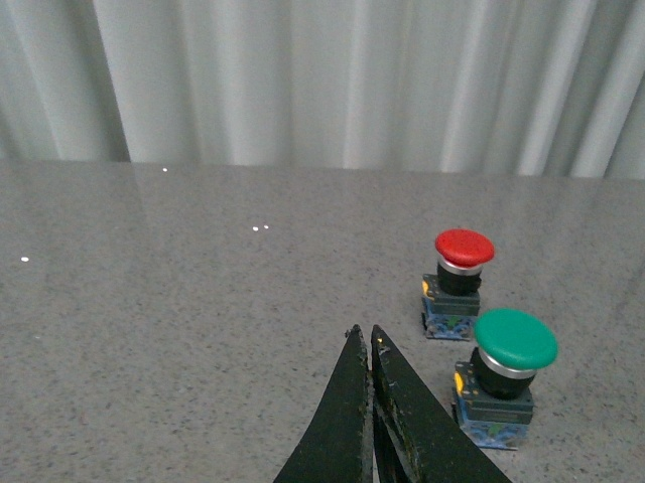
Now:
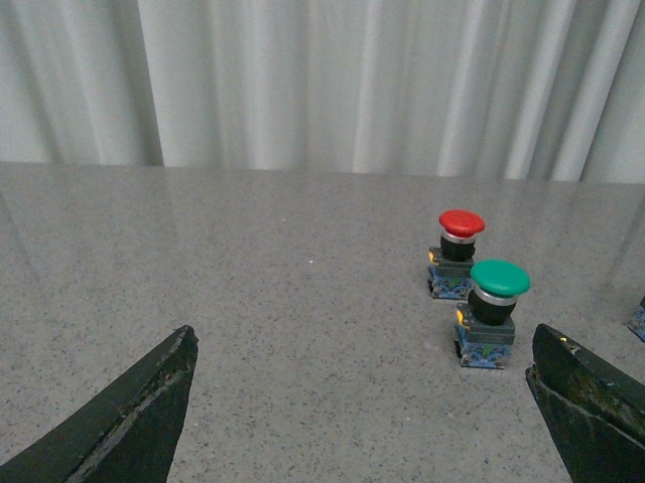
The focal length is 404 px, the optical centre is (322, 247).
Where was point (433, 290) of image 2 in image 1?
[428, 328]
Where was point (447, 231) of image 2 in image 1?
[446, 260]
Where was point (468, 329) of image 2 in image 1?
[469, 403]
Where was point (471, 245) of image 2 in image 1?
[475, 276]
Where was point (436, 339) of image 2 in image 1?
hidden
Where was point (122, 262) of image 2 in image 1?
[53, 286]
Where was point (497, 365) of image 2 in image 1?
[508, 446]
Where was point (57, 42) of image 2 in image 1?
out of view
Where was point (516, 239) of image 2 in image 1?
[531, 254]
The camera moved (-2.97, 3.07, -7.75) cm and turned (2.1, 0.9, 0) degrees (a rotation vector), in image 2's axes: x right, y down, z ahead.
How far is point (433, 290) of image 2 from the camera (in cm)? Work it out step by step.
Match in image 1: (428, 328)
Lens distortion: small
With the camera's turn undone = (428, 328) rotated by (-2.1, -0.9, 0) degrees = (422, 343)
Shift in y = 343 - 290 = 53 px
Pixels from centre = 343 - 247 = 96 px
Depth = (focal length · move down - pixels from centre · move ahead) / shift = (404 · 3.07 - 96 · (-7.75)) / 53 = (1240.28 - (-744)) / 53 = 1984.28 / 53 = 37.4 cm
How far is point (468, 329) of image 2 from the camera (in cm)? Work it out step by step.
Match in image 1: (469, 403)
Lens distortion: small
With the camera's turn undone = (469, 403) rotated by (-2.1, -0.9, 0) degrees = (464, 419)
Shift in y = 419 - 329 = 90 px
Pixels from centre = 419 - 247 = 172 px
Depth = (focal length · move down - pixels from centre · move ahead) / shift = (404 · 3.07 - 172 · (-7.75)) / 90 = (1240.28 - (-1333)) / 90 = 2573.28 / 90 = 28.6 cm
